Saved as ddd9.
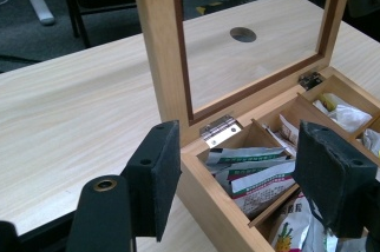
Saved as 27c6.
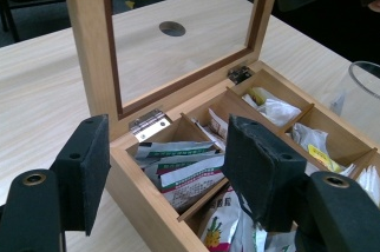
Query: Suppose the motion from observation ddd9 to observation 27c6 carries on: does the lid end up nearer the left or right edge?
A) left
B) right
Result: A
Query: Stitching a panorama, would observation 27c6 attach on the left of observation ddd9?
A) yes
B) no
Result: B
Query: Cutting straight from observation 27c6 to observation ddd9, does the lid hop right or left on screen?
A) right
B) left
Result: A
